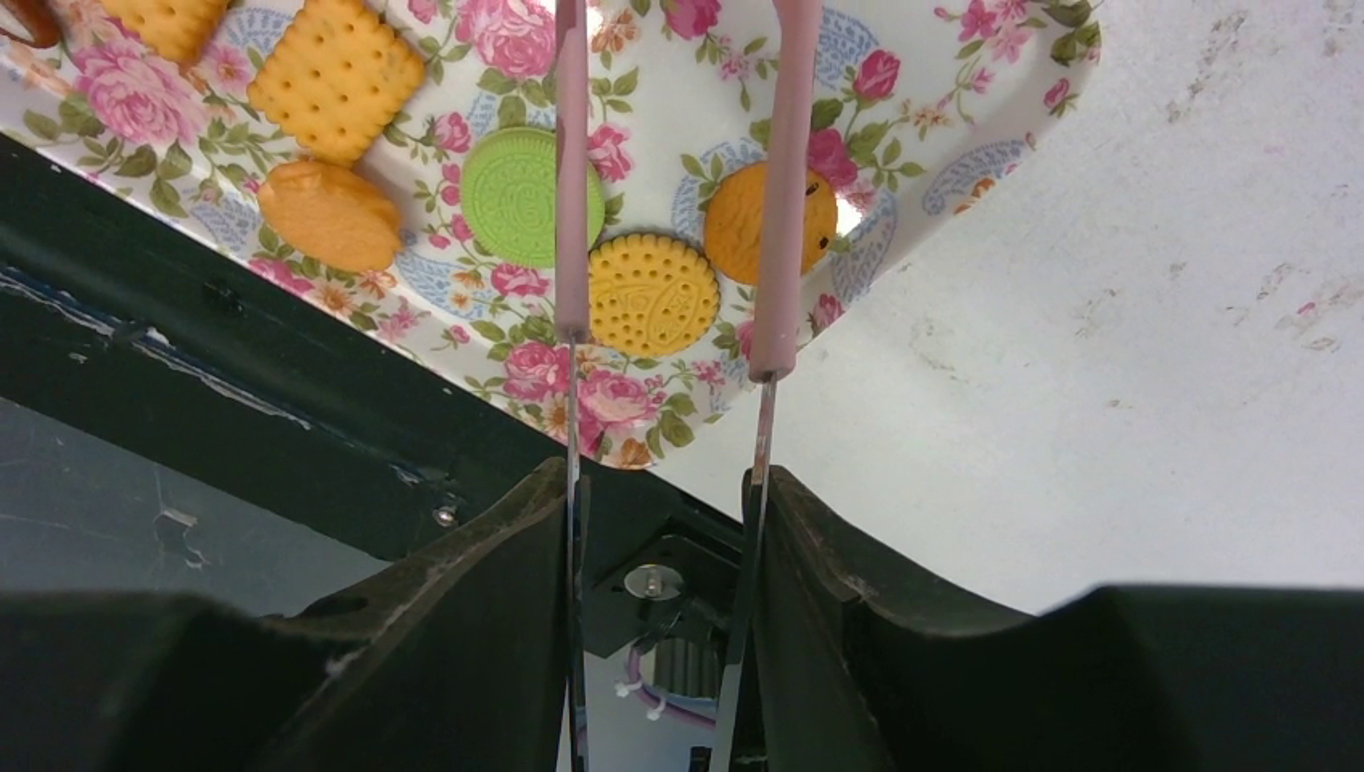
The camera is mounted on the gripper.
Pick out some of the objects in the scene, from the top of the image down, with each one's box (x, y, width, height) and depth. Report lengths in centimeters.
1. floral tray: [0, 0, 1100, 468]; 19.9 cm
2. square cracker: [248, 0, 177, 166]; 19.0 cm
3. green round cookie: [460, 127, 145, 142]; 20.9 cm
4. orange round cookie: [257, 161, 144, 111]; 20.7 cm
5. orange round cookie: [705, 162, 131, 123]; 21.4 cm
6. orange round cookie: [589, 233, 130, 124]; 23.5 cm

